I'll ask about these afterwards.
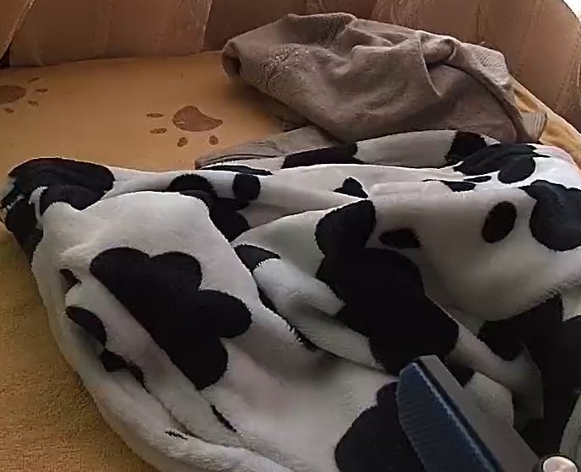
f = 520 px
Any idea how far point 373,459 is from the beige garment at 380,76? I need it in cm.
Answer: Approximately 30.8 centimeters
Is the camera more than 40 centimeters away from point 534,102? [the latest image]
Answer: Yes
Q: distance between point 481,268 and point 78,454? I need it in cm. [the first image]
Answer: Approximately 19.5 centimeters
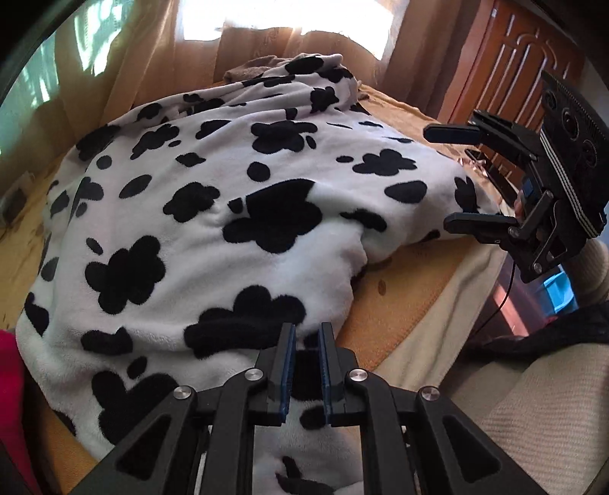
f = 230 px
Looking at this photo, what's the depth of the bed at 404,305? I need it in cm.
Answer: Approximately 16.0 centimeters
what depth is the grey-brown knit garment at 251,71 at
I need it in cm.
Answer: Approximately 34.3 centimeters
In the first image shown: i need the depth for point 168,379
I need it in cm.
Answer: Approximately 20.6 centimeters
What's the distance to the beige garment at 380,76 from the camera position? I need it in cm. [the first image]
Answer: Approximately 40.4 centimeters
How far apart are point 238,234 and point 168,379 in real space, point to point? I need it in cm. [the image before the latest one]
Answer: Approximately 9.9 centimeters
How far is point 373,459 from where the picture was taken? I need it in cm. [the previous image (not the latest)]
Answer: Approximately 18.2 centimeters
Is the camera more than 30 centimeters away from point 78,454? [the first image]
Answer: No
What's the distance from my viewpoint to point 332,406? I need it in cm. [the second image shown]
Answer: Approximately 6.7 centimeters
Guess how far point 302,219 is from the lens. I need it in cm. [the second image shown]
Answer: Approximately 15.7 centimeters
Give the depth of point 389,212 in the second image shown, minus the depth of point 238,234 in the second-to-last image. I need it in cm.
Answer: -13.1 centimeters
